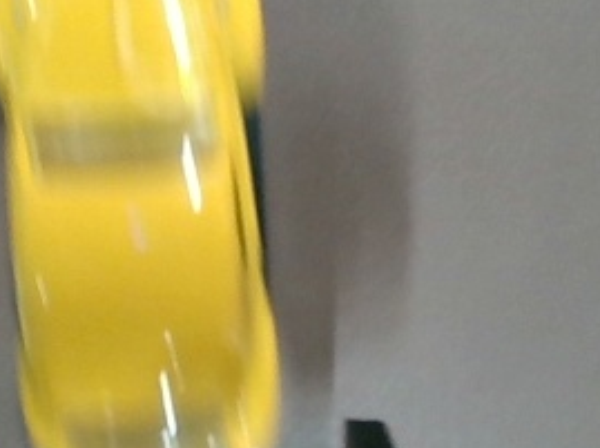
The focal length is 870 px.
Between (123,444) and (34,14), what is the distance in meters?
0.065

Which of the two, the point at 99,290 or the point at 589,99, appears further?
the point at 589,99

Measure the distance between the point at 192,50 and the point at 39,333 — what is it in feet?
0.155

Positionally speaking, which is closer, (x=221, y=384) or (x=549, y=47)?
(x=221, y=384)

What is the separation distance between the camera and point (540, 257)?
170mm

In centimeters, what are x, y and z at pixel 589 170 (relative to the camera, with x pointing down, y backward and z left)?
(-1.1, -16.8, -5.4)

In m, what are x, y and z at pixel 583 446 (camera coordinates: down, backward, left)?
(0.043, -0.180, -0.055)

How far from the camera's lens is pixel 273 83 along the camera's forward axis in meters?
0.156

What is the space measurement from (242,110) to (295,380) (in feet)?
0.189

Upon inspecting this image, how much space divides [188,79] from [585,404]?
0.107m

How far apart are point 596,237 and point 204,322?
8.4 centimetres

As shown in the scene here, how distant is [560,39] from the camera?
0.531 feet

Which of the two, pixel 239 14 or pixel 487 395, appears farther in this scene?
pixel 487 395

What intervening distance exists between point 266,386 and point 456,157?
57 millimetres

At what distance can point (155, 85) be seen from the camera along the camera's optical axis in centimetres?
12.0

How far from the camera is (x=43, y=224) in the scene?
4.78 inches

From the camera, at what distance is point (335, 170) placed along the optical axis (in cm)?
16.1

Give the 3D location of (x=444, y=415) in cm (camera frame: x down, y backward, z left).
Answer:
(3.7, -17.5, -2.8)

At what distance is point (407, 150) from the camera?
162mm

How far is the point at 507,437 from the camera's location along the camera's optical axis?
17.7 cm

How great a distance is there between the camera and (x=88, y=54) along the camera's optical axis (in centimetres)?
11.8
